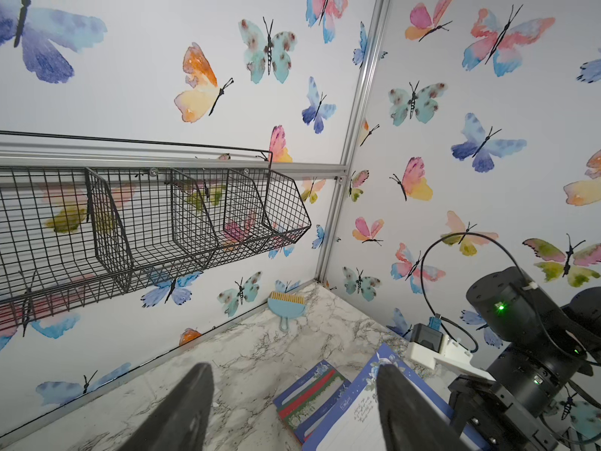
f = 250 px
Operator: Please compare the surface at 152,188 and the surface at 316,297 and say which is nearer to the camera.
Robot: the surface at 152,188
Operator: Depth estimate for the surface at 243,24, please. Roughly is fine.
Robot: 442 millimetres
Operator: Of the surface at 557,67 and the surface at 425,237, which lies nearer to the camera?
Robot: the surface at 557,67
Operator: Estimate the real-world distance between the surface at 76,430 and the surface at 316,297. Roughly is fine.
Robot: 631 millimetres
